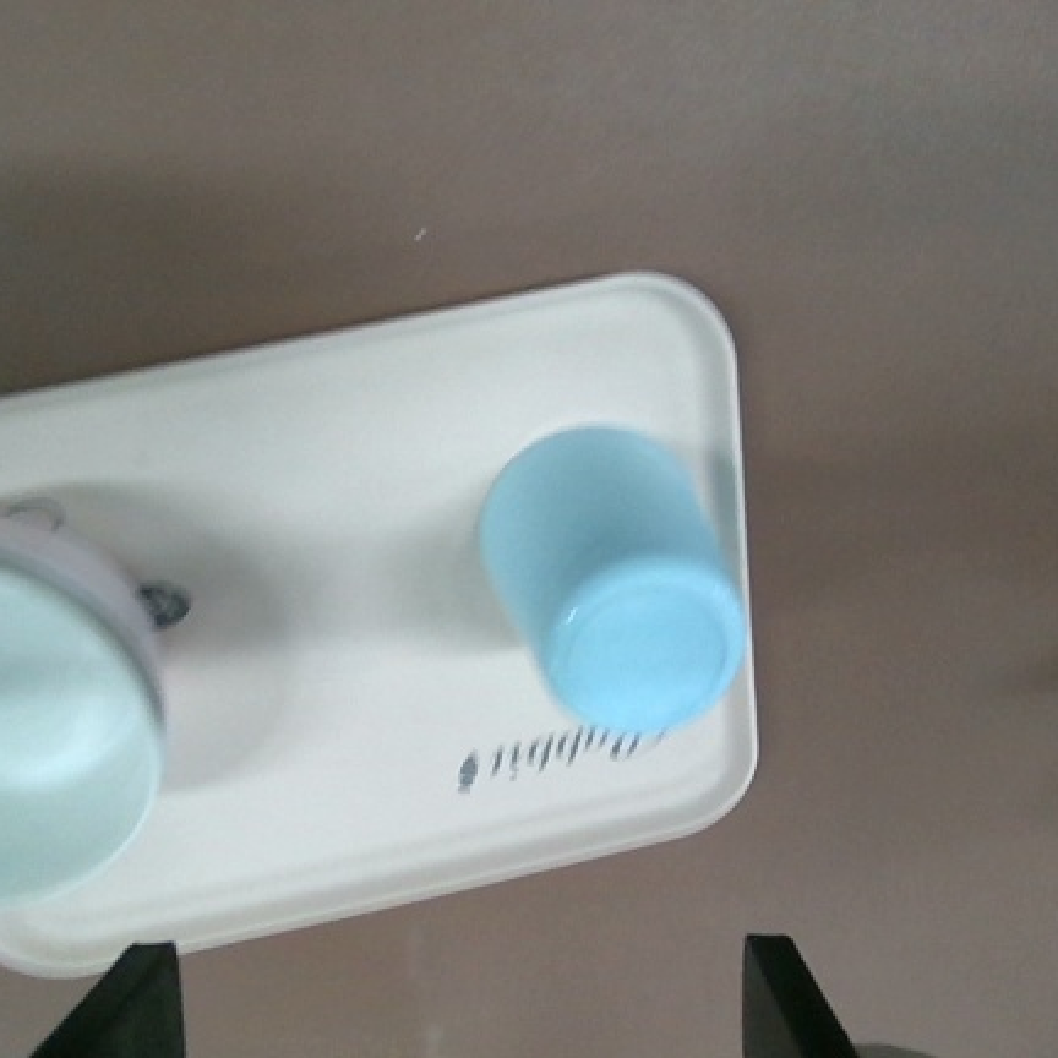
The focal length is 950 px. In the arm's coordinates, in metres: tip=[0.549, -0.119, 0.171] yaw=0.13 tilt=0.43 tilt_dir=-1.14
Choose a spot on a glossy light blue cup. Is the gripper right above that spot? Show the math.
Glossy light blue cup: at (608, 574)
Spot straight below the gripper: (422, 533)
Offset right in the picture ≈ 0.046 m
Offset up in the picture ≈ 0.021 m, after correcting for the viewing angle (in raw pixels, the point is below the landing spot)
Picture right, in the arm's axes = (cos(yaw), sin(yaw)) = (cos(0.13), sin(0.13)) = (0.992, 0.130)
Picture up, in the arm's axes = (-sin(yaw), cos(yaw)) = (-0.130, 0.992)
Move = offset right · picture right + offset up · picture up = 0.046 · (0.992, 0.130) + 0.021 · (-0.130, 0.992) = (0.043, 0.027) m
Goal = tip + move = (0.549, -0.119) + (0.043, 0.027) = (0.592, -0.092) m
Length of the move = √(0.043² + 0.027²) = 0.051 m
Lined up (within 0.02 m)? 0.051 ≥ 0.02, so no
